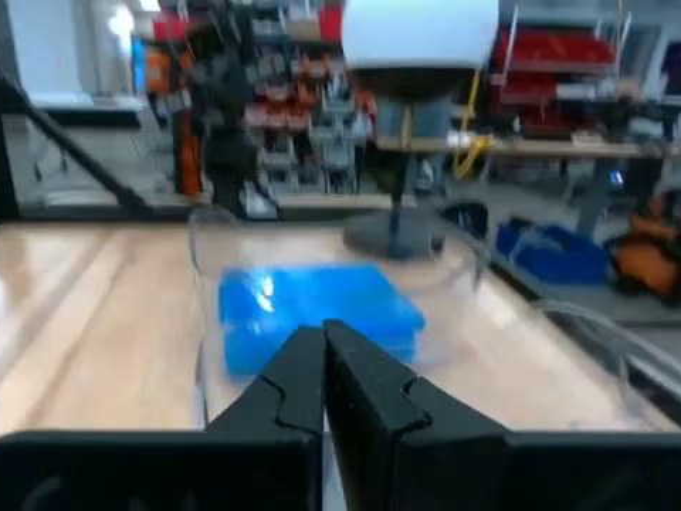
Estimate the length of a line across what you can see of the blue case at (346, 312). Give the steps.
True span ≈ 17.8 cm
Opposite edges: (222, 324), (414, 307)
Span in the image = √((414 − 222)² + (324 − 307)²) = 193 px
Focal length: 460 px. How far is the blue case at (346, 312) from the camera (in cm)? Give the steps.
Depth = focal length × true span / span in the image = 460 × 17.8 / 193 = 42.4 cm
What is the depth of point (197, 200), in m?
0.808
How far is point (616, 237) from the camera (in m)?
2.579
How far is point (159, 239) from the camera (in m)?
0.706
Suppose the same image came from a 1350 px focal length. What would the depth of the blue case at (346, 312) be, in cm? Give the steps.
Depth = focal length × true span / span in the image = 1350 × 17.8 / 193 = 124.5 cm
